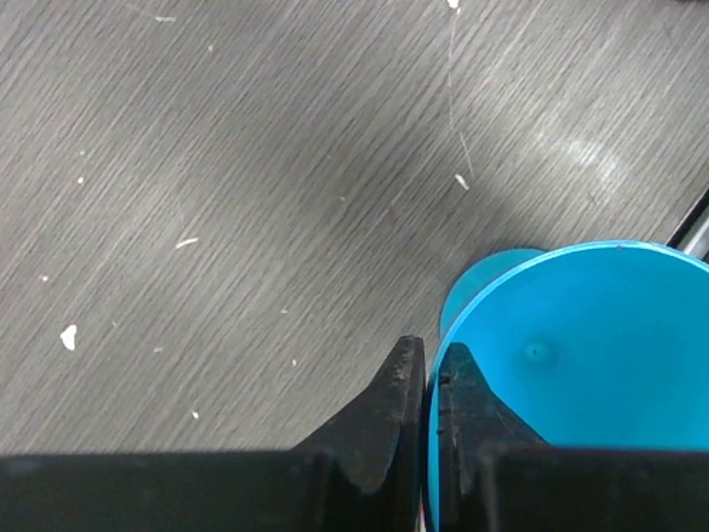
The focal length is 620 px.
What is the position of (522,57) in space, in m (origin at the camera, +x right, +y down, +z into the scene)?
(0.076, -0.094, 0.273)

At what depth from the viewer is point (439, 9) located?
27.2 centimetres

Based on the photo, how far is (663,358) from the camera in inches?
5.42

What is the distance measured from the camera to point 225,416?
286 mm

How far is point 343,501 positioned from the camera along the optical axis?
0.044 metres

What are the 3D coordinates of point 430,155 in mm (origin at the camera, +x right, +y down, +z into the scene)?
(35, -50, 276)

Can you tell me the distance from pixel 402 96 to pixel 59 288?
17.0cm

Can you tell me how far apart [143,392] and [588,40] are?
255mm

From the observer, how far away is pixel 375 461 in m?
0.076

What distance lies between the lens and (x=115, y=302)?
0.931 ft

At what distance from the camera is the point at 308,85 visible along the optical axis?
0.904 ft

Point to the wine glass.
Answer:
[633,343]

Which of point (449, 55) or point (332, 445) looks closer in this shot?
point (332, 445)

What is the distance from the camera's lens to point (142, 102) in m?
0.278

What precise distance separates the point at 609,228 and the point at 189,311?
0.641 feet

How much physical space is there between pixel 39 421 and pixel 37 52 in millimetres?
158

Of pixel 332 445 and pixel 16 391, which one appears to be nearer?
pixel 332 445
